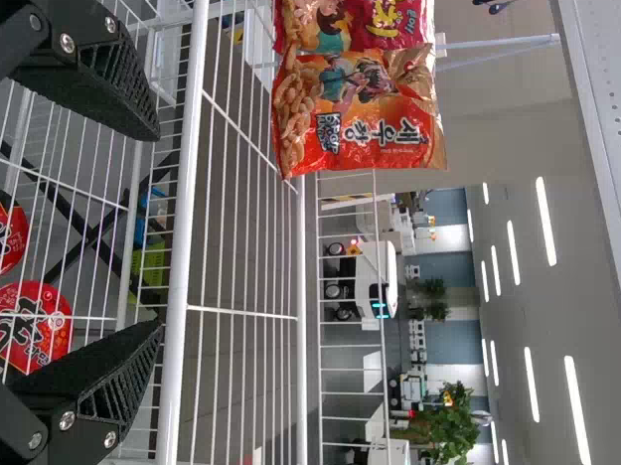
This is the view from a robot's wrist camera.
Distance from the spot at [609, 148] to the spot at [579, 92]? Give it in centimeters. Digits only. 7.6
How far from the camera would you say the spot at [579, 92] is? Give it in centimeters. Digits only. 44.7
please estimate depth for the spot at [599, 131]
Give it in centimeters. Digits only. 43.0
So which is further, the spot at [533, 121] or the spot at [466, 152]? spot at [466, 152]
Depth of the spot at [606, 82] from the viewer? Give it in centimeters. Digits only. 44.1
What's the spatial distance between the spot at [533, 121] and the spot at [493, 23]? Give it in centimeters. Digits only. 44.5
